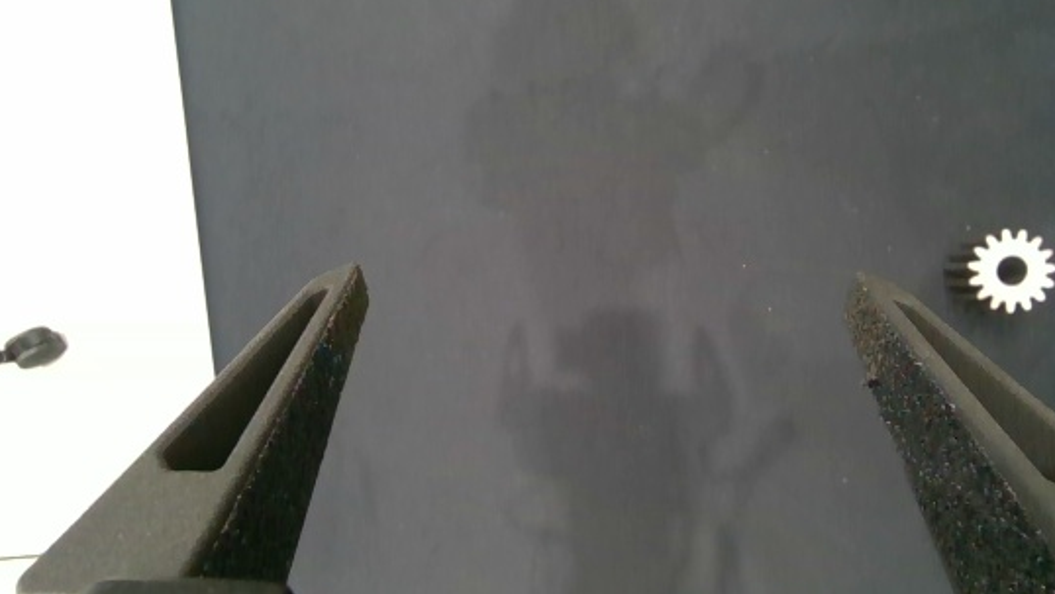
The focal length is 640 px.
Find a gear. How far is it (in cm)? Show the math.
Position in the image: (1008, 269)
Endpoints: (1010, 232), (1010, 312)
Span in the image = 312 - 232 = 80 px
Physical span ≈ 4.1 cm
Distance = focal length × physical span / span in the image = 640 × 4.1 / 80 = 32.8 cm
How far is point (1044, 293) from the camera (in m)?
0.342
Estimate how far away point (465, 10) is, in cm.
36.8
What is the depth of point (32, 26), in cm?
39.2
